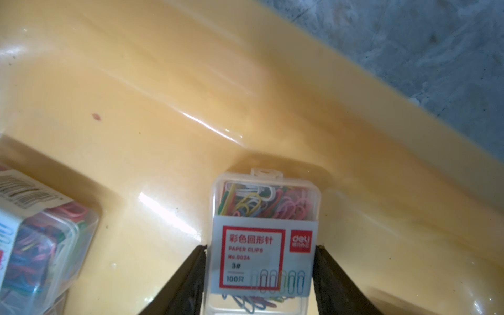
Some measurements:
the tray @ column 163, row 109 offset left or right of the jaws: 51 mm to the left
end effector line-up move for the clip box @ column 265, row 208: 4 mm to the right, 29 mm up
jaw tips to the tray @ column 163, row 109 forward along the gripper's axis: 33 mm
